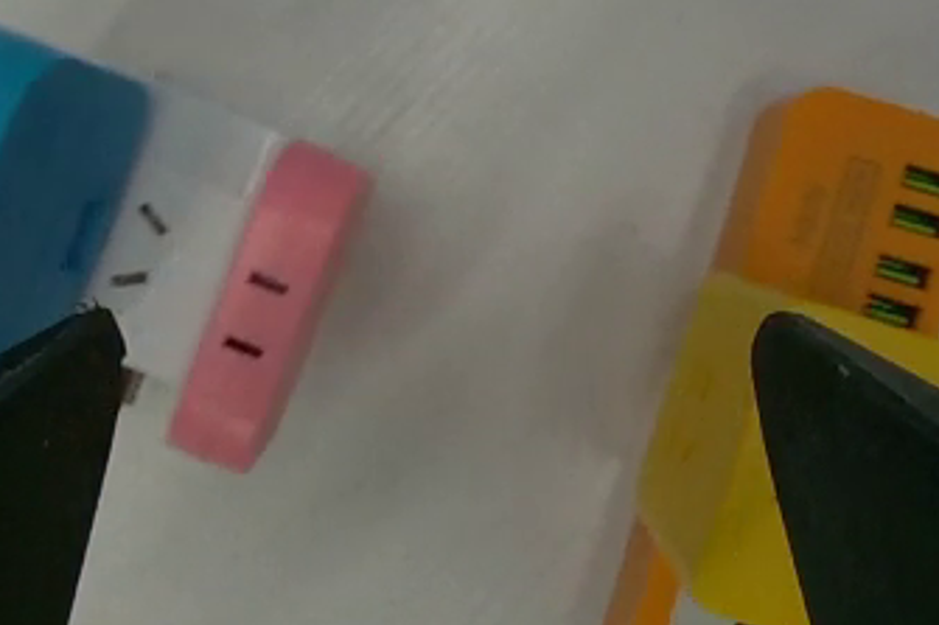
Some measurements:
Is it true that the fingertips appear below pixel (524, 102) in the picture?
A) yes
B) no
A
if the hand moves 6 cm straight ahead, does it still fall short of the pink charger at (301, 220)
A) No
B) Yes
A
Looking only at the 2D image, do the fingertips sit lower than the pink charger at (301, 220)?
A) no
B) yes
B
